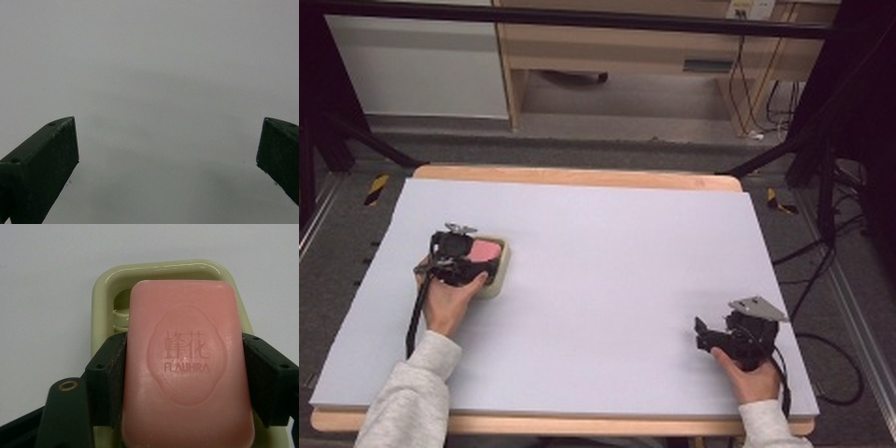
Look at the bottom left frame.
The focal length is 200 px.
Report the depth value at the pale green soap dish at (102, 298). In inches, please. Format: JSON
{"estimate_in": 4.6}
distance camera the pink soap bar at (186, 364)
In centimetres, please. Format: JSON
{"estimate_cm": 7.8}
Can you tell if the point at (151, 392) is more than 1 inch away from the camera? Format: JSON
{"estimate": true}
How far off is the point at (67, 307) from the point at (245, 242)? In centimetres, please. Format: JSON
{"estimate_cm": 15.9}
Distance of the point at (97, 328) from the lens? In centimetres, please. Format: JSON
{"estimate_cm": 10.9}
